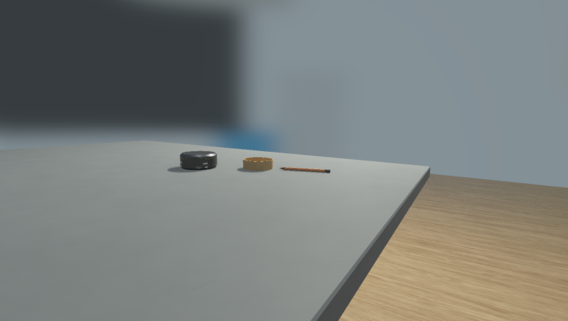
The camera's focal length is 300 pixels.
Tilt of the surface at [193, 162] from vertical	0°
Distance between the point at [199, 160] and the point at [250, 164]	11.4 cm
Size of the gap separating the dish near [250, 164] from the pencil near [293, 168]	1.7 cm
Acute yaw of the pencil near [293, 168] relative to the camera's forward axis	76°
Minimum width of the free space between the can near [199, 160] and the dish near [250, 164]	6.2 cm
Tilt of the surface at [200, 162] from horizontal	90°
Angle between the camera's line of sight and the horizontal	8°
